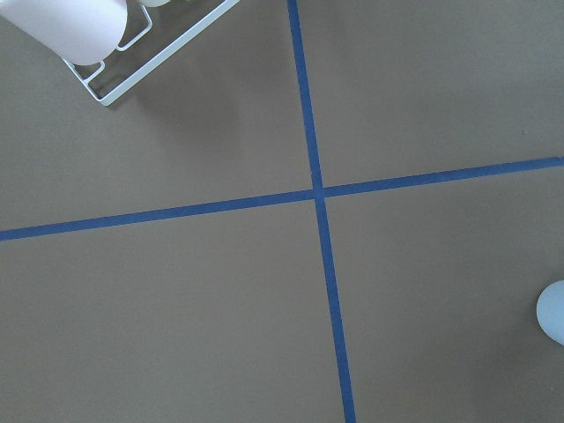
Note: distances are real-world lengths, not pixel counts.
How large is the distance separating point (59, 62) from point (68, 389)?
1.088 ft

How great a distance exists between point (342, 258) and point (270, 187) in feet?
0.324

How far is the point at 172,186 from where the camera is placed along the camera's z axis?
409mm

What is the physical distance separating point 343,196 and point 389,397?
19.3cm

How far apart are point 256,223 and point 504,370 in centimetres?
26.8

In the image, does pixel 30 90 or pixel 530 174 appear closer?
pixel 530 174

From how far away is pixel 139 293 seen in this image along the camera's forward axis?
1.312ft

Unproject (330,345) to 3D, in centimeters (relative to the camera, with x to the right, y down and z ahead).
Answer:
(4.6, 12.4, 38.6)

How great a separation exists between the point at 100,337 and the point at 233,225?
16.8 centimetres

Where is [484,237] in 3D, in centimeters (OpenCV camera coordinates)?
(19.2, 2.2, 38.9)

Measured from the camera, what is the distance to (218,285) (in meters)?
0.397

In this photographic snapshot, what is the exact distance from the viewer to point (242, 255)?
0.399 meters

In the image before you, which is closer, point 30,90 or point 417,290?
point 417,290

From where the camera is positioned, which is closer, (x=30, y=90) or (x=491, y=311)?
(x=491, y=311)

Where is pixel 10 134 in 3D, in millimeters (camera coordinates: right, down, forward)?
(-283, -83, 424)

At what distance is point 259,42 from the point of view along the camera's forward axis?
0.420 m

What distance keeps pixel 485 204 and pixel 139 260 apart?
339 mm

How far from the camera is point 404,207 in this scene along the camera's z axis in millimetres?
396

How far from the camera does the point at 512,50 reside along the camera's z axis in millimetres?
406

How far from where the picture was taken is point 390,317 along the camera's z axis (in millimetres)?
386

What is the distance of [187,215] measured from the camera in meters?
0.405
